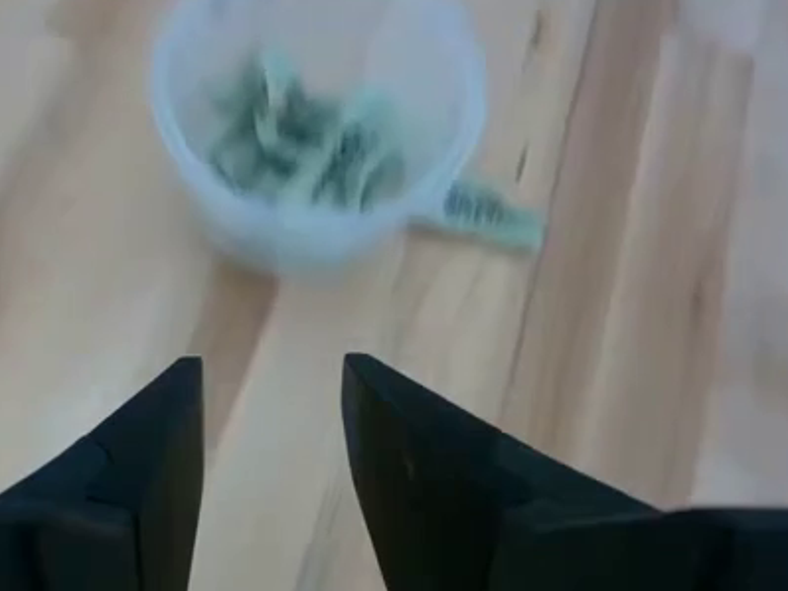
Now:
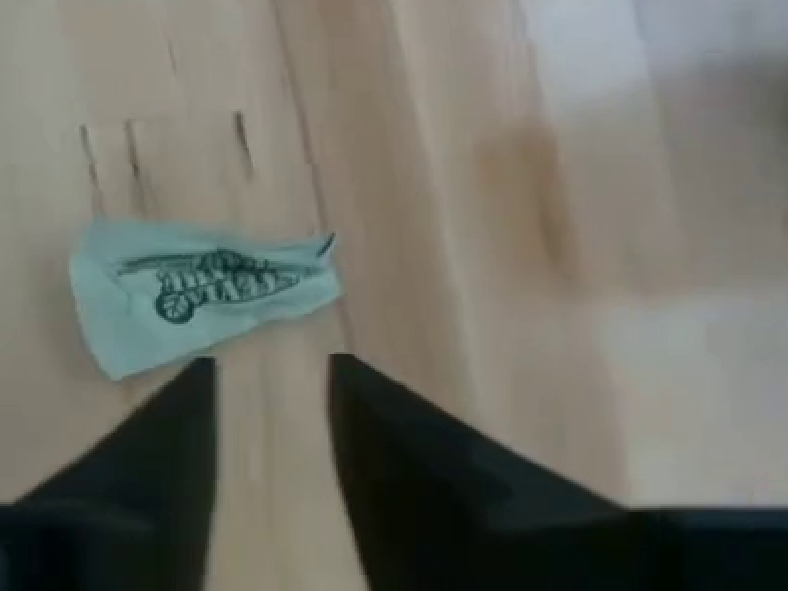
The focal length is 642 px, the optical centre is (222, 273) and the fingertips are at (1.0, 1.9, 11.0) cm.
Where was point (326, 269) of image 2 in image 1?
[537, 228]
